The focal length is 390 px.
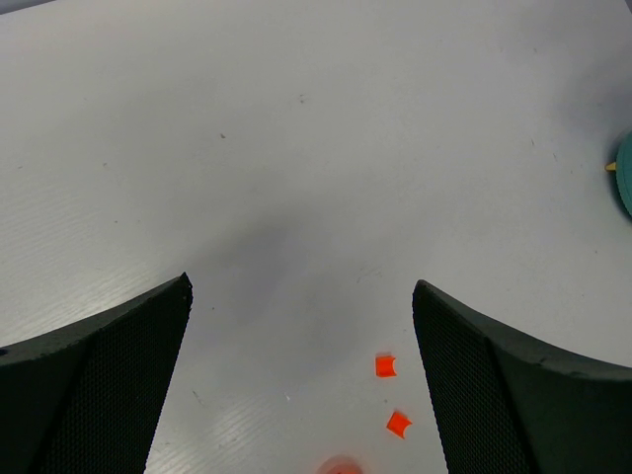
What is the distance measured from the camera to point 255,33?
0.344m

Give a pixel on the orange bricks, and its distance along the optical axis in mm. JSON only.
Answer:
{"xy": [385, 365], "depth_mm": 343}

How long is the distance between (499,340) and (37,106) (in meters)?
0.334

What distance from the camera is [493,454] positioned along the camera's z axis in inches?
3.17

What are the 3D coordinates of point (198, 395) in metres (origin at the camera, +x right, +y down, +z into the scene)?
(-0.088, 0.119, 0.292)

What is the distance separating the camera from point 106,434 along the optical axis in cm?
9.1

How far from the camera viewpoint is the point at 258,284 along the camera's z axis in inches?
12.49

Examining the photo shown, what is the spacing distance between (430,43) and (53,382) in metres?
0.446

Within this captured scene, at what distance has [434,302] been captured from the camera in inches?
4.77

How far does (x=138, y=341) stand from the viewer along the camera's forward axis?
10.7 cm

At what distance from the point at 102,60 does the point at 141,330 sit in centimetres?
27.7

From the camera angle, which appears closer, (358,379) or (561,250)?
(358,379)

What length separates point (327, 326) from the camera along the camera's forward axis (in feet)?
1.092

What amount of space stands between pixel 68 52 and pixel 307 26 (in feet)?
0.667

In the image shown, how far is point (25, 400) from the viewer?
0.066m

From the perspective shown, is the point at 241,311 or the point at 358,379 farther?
the point at 358,379

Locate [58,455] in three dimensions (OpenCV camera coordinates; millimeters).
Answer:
(-51, 43, 76)
